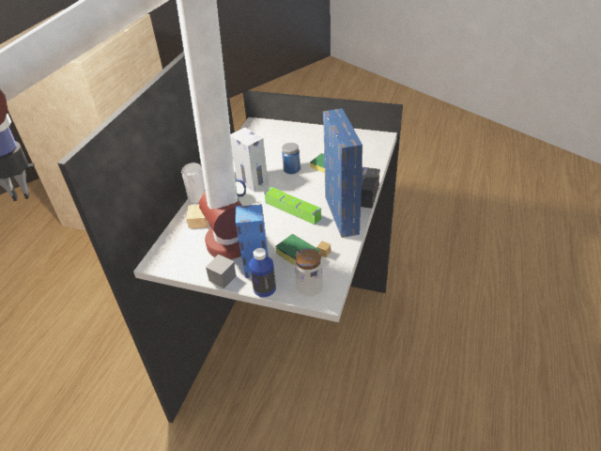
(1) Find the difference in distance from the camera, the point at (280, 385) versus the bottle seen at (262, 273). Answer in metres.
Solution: 0.87 m
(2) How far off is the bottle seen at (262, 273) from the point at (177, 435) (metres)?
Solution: 1.09 m
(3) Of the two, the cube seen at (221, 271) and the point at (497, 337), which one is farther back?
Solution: The point at (497, 337)
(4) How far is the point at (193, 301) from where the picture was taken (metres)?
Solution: 2.08 m
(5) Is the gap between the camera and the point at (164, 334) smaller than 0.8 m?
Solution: No
